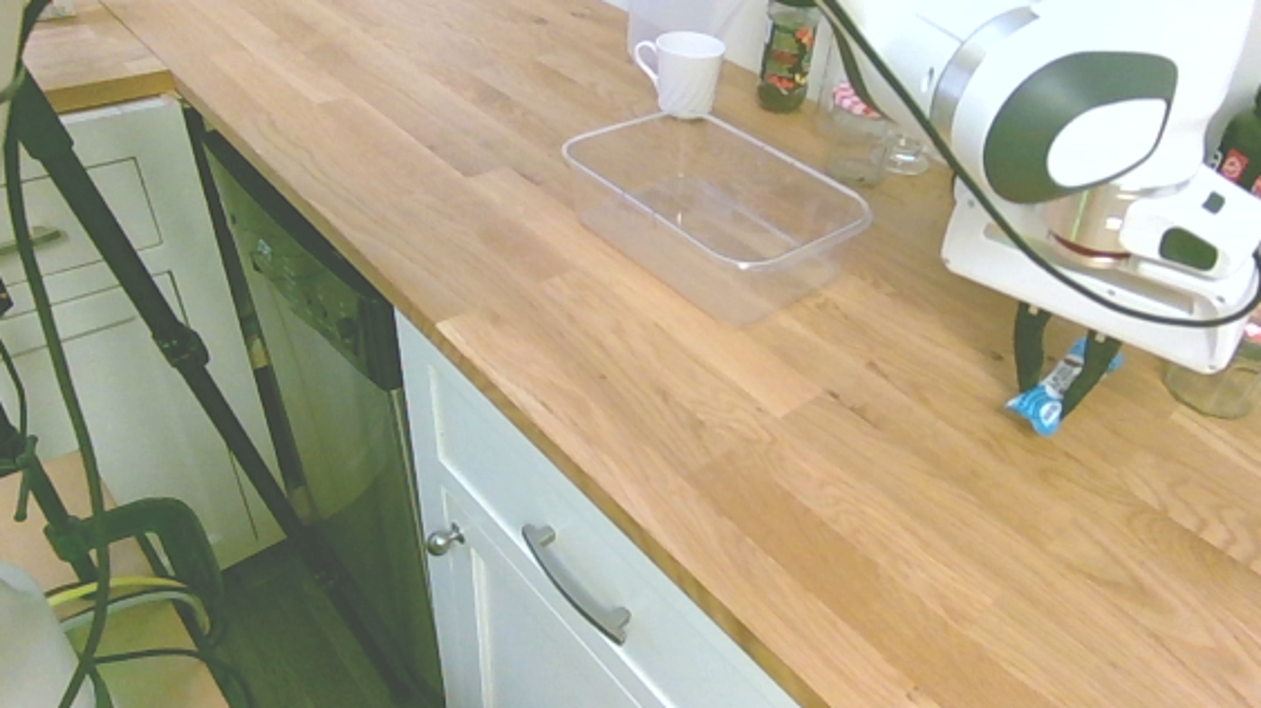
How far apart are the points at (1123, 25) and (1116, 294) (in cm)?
19.7
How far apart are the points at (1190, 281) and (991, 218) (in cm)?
13.0
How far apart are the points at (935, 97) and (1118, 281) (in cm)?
19.6
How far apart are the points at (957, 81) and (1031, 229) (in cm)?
17.5
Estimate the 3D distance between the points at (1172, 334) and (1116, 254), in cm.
6.5
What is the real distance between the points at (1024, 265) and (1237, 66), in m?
0.18
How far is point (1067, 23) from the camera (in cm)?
41.9
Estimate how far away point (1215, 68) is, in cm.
44.8
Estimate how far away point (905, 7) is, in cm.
48.1
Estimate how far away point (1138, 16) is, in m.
0.42
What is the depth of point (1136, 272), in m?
0.54
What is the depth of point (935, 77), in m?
0.46
